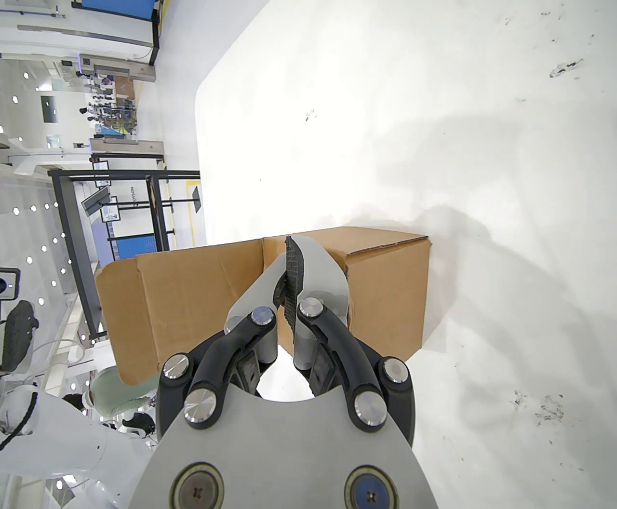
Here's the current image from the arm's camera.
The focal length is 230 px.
Is the surface at x=530, y=177 less than 200 mm away from where the picture was taken? yes
Which is nearer in depth, the surface at x=507, y=395 or the surface at x=196, y=55? surface at x=507, y=395
Compute the depth of the surface at x=178, y=109 in camera coordinates. (Unit: mm) 2799
Could you estimate how far the surface at x=372, y=196 is from the camera? (Unit: mm) 178
Depth-wise, the surface at x=300, y=53 or the surface at x=373, y=241: which comes first? surface at x=373, y=241
What is the Euclidean distance between the surface at x=300, y=53 and the surface at x=530, y=177? (Unit: mm) 216
